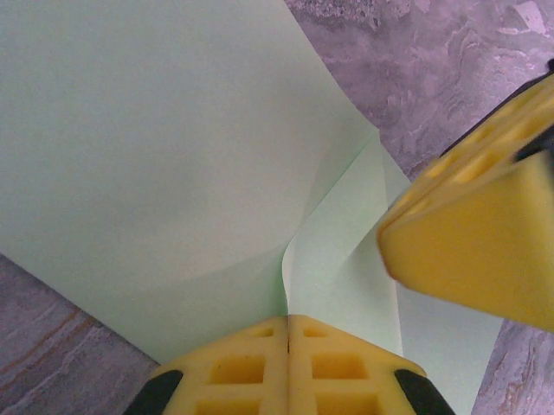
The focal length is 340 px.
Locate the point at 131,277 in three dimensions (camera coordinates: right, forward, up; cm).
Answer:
(-3.4, 7.7, -1.6)

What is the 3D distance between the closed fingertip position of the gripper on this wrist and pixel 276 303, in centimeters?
0.9

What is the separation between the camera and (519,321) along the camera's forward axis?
65 millimetres

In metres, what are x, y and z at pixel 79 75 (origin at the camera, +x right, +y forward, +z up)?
(-0.045, 0.075, 0.030)

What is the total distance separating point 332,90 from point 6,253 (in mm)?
99

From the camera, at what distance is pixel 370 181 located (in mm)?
120

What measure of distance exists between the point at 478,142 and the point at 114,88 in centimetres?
9.4

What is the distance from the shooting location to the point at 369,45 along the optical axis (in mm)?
126

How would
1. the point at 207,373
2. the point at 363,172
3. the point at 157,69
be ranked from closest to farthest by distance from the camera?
the point at 207,373 < the point at 157,69 < the point at 363,172

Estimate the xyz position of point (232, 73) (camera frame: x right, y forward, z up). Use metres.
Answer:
(-0.014, 0.095, 0.038)

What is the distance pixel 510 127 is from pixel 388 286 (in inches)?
2.52

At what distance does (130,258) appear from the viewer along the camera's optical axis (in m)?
0.077

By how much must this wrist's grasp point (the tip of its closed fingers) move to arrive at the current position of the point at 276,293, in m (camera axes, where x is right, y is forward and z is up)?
(-0.003, 0.003, 0.011)

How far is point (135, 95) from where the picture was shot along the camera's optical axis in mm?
81

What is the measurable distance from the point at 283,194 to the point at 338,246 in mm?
26

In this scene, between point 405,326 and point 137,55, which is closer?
point 137,55

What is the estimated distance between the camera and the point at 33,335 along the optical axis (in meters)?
0.067

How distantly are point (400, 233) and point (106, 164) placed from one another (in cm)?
6.9

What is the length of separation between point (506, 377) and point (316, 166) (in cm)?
13.7

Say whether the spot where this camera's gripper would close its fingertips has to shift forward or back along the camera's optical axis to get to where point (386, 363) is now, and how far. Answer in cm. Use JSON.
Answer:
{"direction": "back", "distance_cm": 2.8}

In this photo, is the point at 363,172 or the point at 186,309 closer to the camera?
the point at 186,309

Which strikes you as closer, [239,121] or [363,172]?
[239,121]

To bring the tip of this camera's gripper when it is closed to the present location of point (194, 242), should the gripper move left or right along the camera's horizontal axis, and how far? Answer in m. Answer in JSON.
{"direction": "left", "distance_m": 0.023}

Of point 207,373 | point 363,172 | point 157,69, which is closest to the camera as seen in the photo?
point 207,373

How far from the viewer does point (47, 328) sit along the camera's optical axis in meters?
0.068

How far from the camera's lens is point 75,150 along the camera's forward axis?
0.242ft

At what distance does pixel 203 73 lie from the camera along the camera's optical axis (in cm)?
9.1
